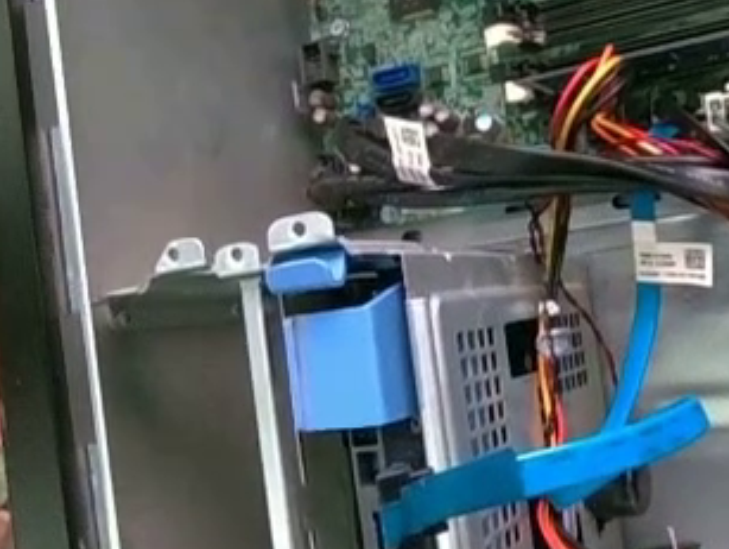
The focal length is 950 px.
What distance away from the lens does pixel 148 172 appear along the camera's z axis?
0.29 metres

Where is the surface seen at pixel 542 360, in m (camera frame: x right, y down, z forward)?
(0.052, 0.025, 0.273)

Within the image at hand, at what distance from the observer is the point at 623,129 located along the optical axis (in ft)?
0.88

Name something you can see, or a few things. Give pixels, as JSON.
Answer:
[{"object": "blue data wire", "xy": [592, 462]}]

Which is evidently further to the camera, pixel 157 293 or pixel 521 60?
pixel 521 60

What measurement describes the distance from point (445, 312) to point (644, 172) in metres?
0.07

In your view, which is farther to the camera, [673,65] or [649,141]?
[673,65]

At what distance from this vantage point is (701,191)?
24.9cm

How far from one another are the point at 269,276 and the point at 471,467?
0.238 feet

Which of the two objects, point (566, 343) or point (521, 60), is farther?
point (521, 60)

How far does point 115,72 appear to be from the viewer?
0.915 feet

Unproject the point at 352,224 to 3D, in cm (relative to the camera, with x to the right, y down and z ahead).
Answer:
(-0.4, -1.9, 36.3)

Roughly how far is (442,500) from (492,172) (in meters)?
0.13

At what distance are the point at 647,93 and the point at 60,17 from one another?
17.7 cm

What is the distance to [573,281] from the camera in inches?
12.83

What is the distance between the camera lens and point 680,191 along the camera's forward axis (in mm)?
252

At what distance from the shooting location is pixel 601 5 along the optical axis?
0.31 m

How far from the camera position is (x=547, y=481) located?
0.16 meters
